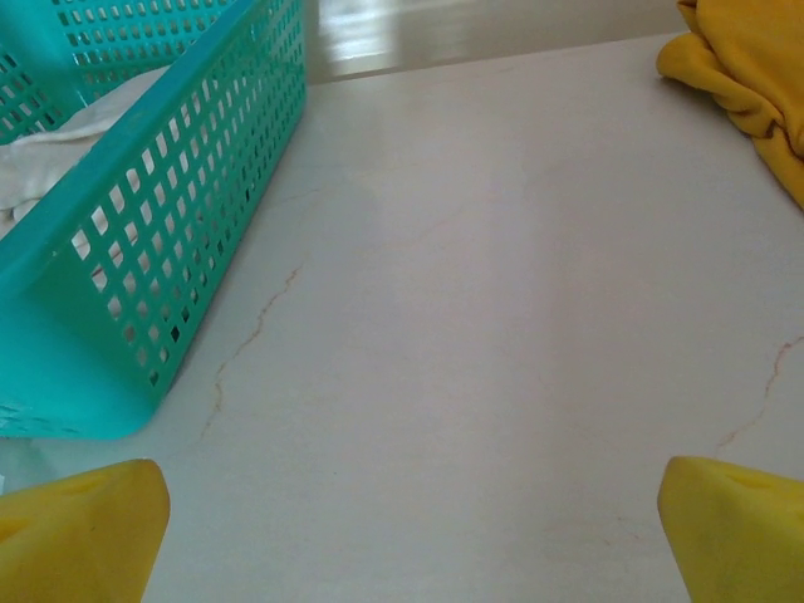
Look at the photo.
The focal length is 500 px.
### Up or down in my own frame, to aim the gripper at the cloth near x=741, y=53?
Move up.

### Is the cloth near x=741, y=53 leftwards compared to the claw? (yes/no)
no

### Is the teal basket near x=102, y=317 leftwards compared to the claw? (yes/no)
yes

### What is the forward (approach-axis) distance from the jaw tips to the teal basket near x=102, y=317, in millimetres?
62 mm from the fingertips.

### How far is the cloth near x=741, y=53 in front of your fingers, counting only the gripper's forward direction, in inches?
9.4 in in the pointing direction.

